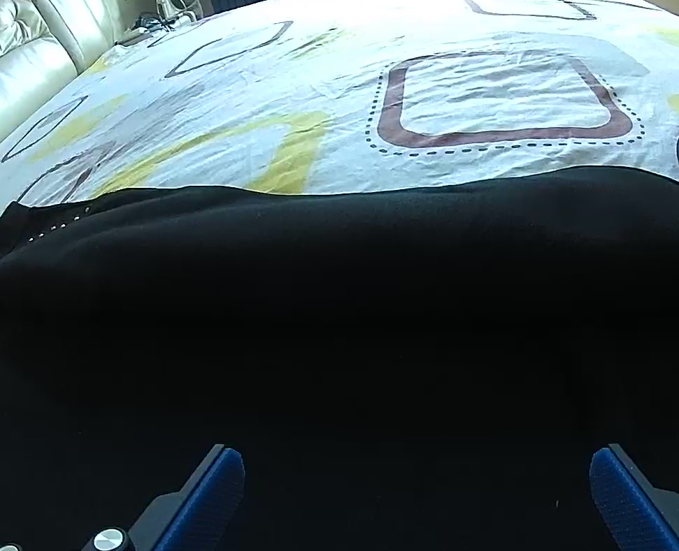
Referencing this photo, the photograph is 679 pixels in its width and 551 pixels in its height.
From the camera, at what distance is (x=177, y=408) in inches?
6.86

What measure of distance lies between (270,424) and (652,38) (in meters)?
0.726

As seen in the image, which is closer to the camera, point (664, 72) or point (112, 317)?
point (112, 317)

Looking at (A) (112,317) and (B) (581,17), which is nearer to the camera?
(A) (112,317)

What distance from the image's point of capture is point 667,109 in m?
0.284

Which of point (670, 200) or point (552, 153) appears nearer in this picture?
point (670, 200)

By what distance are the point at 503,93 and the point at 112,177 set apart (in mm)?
390

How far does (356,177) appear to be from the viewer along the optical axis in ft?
0.901

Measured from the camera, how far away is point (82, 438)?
175mm

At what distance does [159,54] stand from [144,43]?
1.827ft

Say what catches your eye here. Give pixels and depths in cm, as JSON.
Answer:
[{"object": "white sheet", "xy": [484, 92], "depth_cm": 33.9}, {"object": "pants", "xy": [380, 336], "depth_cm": 17.1}]

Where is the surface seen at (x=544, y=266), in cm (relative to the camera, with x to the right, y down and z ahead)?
(7.4, -0.5, 14.5)

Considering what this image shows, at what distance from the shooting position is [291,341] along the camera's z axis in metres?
0.180

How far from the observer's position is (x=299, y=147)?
326 mm

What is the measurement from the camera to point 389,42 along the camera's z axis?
0.511 meters

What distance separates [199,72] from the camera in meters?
0.637

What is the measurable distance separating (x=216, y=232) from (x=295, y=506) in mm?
118

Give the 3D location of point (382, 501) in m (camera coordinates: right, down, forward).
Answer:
(0.012, 0.075, 0.129)
